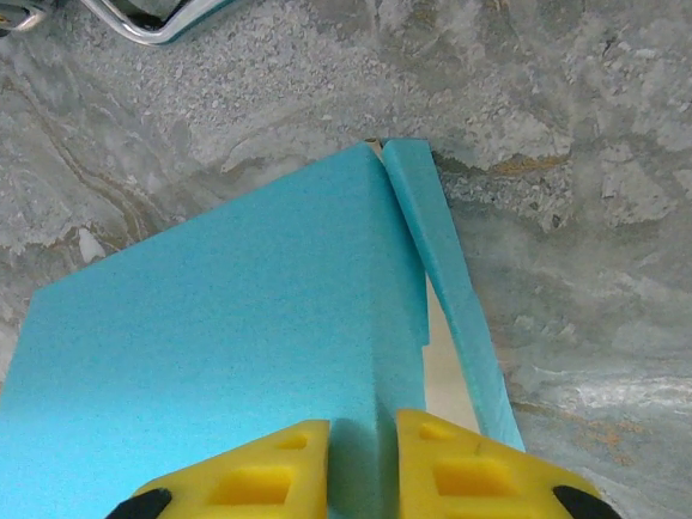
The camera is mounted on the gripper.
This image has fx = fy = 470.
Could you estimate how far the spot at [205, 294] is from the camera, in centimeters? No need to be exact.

The depth is 14 centimeters.

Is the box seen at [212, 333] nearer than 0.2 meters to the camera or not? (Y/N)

Y

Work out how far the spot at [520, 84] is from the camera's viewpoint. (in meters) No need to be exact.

Around 0.12 meters.

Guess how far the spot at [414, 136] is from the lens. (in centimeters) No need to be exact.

Somewhere near 13 centimeters.

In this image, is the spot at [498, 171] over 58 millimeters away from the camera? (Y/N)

Y

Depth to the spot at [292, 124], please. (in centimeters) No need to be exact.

It's roughly 16 centimeters from the lens.

